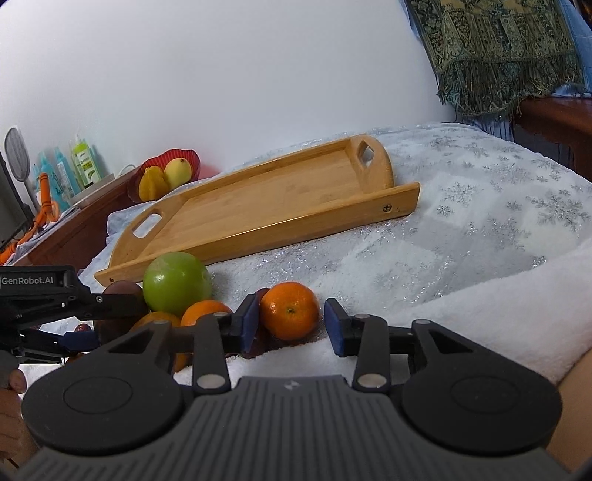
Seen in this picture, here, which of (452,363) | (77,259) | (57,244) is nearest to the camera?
(452,363)

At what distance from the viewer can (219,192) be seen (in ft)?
1.476

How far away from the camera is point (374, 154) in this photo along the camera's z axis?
0.281 metres

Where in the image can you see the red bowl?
(188, 155)

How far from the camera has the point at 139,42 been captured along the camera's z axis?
60.1 cm

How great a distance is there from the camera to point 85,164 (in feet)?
2.190

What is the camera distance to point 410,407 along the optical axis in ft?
0.150

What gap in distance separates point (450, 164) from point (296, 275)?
23.4cm

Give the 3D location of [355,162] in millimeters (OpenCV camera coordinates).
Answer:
(80, -96, 344)

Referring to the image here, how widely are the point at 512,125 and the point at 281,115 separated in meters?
0.623

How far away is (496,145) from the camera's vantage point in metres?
0.314

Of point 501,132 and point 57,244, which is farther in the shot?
point 501,132

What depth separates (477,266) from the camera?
0.154 meters

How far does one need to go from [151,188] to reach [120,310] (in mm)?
513

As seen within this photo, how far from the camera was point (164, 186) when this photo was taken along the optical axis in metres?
0.613

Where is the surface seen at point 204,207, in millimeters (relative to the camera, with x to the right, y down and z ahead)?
(-137, -45, 408)

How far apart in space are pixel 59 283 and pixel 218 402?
0.136 metres

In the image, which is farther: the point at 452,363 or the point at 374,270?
the point at 374,270
